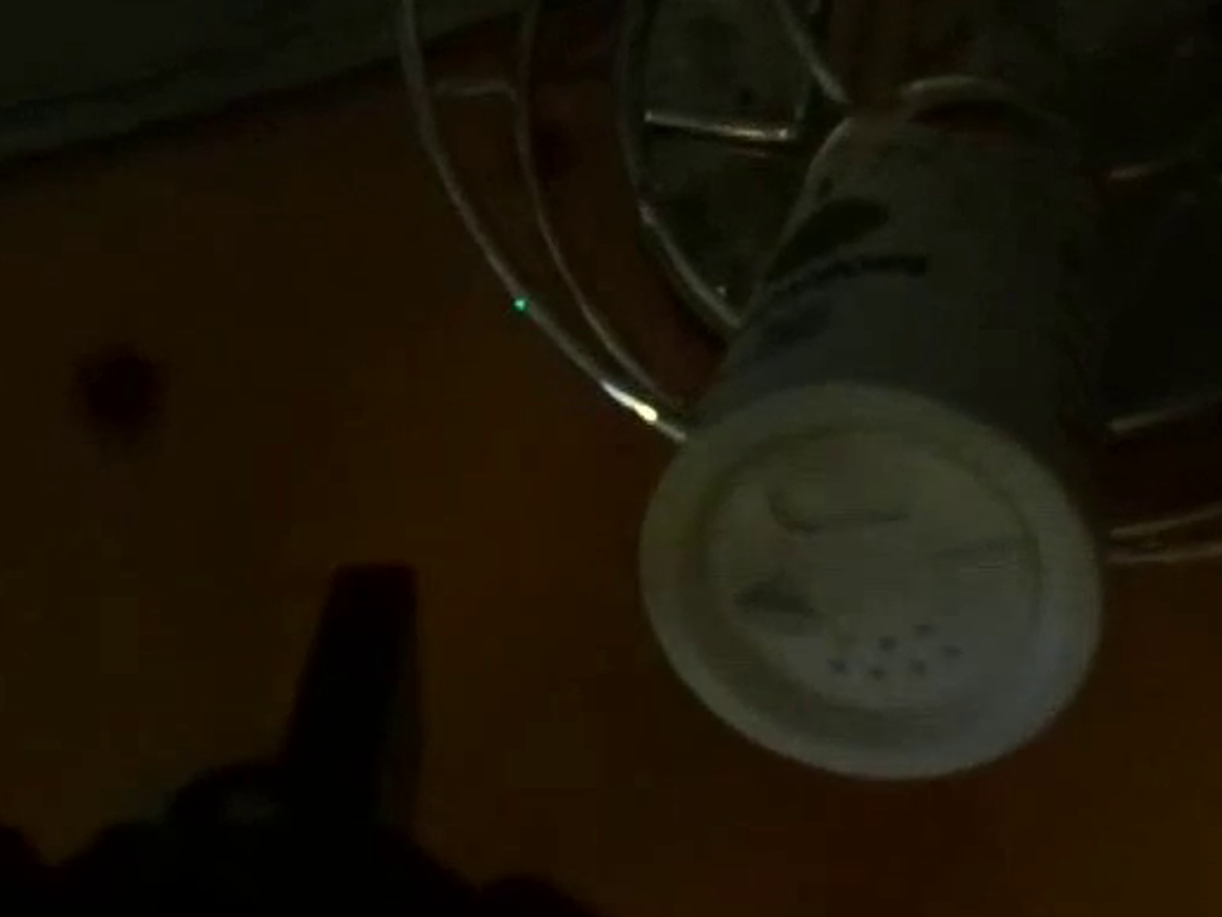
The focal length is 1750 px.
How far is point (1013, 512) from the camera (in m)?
0.150
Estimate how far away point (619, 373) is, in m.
0.260
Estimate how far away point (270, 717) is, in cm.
24.5
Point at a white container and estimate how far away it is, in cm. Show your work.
Position in the image: (872, 526)
Edge pixels: (685, 443), (1093, 435)
Apparent size = √((1093 − 685)² + (443 − 435)²) = 408 px
Actual size ≈ 3.7 cm
Depth = focal length × actual size ÷ apparent size = 1750 × 3.7 ÷ 408 = 15.9 cm
